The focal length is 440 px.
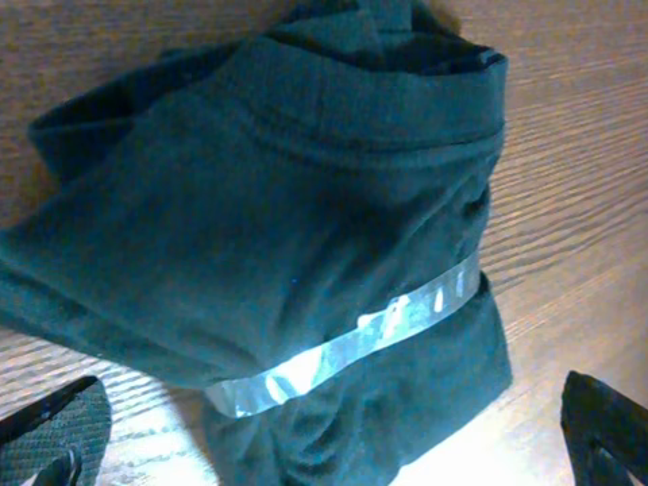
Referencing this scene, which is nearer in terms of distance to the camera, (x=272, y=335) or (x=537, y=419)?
(x=272, y=335)

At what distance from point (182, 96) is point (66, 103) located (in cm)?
2.7

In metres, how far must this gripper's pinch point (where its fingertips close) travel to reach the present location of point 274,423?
0.029

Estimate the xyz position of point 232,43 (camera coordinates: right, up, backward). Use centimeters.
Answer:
(-2.2, 4.9, -10.6)

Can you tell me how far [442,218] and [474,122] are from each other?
0.091 ft

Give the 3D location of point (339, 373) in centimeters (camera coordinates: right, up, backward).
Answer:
(0.4, -3.7, -12.5)

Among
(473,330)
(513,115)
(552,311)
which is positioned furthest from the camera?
(552,311)

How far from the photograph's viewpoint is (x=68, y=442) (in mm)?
74

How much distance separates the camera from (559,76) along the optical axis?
18.8cm

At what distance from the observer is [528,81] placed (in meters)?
0.178

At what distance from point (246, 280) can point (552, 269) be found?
7.54 inches

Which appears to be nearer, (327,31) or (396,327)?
(327,31)

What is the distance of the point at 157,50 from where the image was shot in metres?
0.102

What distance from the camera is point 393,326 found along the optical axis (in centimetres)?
12.7

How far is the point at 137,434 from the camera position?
0.127 meters

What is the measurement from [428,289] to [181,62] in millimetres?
88

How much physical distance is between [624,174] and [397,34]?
0.196 meters

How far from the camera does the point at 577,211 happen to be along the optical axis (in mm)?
227

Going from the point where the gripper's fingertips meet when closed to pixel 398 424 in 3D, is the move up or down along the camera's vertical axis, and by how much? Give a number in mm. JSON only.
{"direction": "down", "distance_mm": 29}

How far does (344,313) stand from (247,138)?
0.050 m

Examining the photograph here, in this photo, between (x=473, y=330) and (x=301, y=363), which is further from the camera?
(x=473, y=330)

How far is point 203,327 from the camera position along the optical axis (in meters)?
0.094

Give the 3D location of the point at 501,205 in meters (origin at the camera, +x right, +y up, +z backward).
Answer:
(0.077, 0.016, -0.191)

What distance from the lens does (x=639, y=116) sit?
0.772 ft

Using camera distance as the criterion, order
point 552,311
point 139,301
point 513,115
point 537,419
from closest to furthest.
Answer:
point 139,301, point 513,115, point 552,311, point 537,419

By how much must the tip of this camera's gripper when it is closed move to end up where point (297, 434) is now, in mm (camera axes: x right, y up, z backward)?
(-6, -19, -27)

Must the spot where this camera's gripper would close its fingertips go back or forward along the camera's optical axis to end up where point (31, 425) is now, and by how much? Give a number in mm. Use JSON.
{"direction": "back", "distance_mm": 26}
